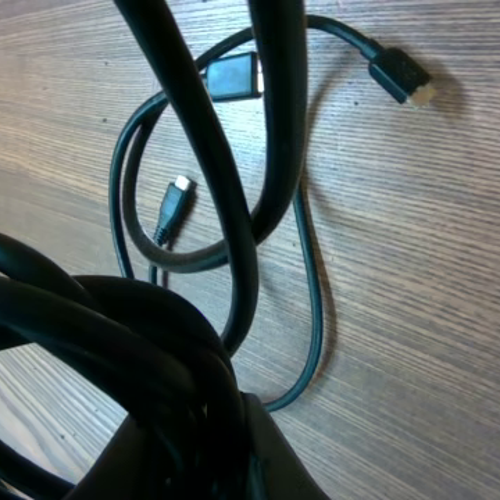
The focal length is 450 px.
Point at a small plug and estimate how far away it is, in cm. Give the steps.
Position in the image: (396, 71)
Opposite edges: (377, 52), (426, 101)
Apparent size = √((426 − 377)² + (101 − 52)²) = 69 px
Physical size ≈ 3.0 cm
Distance = focal length × physical size / apparent size = 450 × 3.0 / 69 = 19.6 cm
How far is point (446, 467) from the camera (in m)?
0.201
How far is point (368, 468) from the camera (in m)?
0.224
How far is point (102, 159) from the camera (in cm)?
33.2
